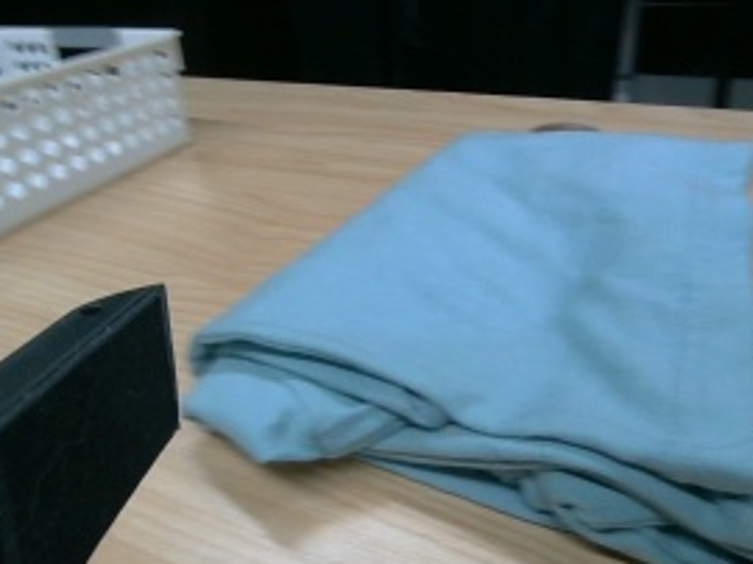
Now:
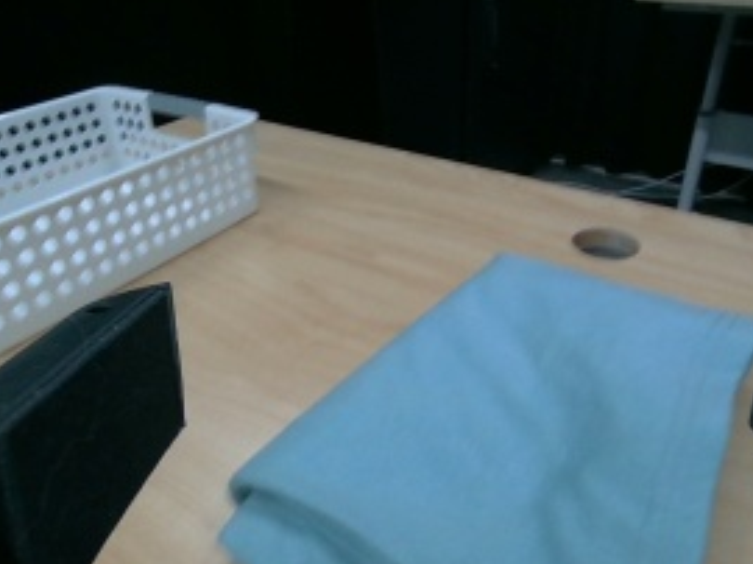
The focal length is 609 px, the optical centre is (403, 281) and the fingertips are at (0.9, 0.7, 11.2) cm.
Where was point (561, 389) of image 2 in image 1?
[559, 216]
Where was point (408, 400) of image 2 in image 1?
[390, 249]
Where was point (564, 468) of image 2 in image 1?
[580, 279]
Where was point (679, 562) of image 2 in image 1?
[735, 327]
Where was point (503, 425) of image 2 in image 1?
[502, 257]
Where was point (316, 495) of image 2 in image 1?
[298, 334]
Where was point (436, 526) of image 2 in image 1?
[444, 350]
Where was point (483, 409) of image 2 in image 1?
[476, 246]
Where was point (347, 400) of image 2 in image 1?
[320, 256]
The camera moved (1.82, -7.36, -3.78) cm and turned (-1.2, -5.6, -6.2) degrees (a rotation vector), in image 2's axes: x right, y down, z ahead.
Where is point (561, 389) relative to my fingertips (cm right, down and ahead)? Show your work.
Match in image 1: (559, 216)
Lens distortion: small
With the camera's turn undone = (559, 216) rotated by (1.2, 5.6, 6.2) degrees = (632, 222)
Disparity in y = 222 - 389 = -167 px
Pixels from centre = 222 - 281 = -59 px
Depth = (focal length × move down - pixels from centre × move ahead) / disparity = (609 × (-7.36) - (-59) × (-3.78)) / (-167) = (-4482.24 - 223.02) / (-167) = -4705.26 / (-167) = 28.2 cm
Right of the camera = (x - centre x) × depth / focal length = (561 - 403) × 28.2 / 609 = 7.3 cm
Down from the camera = (y - centre y) × depth / focal length = (389 - 281) × 28.2 / 609 = 5.0 cm
Offset = (right, down, depth) - fingertips = (7.3, 5.0, 28.2) - (0.9, 0.7, 11.2) = (6.4, 4.3, 17.0) cm
Would closing now pinch that exact spot? no
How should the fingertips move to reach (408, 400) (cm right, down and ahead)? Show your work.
Match in image 1: (390, 249)
Lens distortion: small
With the camera's turn undone = (390, 249) rotated by (1.2, 5.6, 6.2) degrees = (454, 238)
Disparity in y = 238 - 400 = -162 px
Pixels from centre = 238 - 281 = -43 px
Depth = (focal length × move down - pixels from centre × move ahead) / disparity = (609 × (-7.36) - (-43) × (-3.78)) / (-162) = (-4482.24 - 162.54) / (-162) = -4644.78 / (-162) = 28.7 cm
Right of the camera = (x - centre x) × depth / focal length = (408 - 403) × 28.7 / 609 = 0.2 cm
Down from the camera = (y - centre y) × depth / focal length = (400 - 281) × 28.7 / 609 = 5.6 cm
Offset = (right, down, depth) - fingertips = (0.2, 5.6, 28.7) - (0.9, 0.7, 11.2) = (-0.7, 4.9, 17.5) cm
Would closing now pinch that exact spot? no
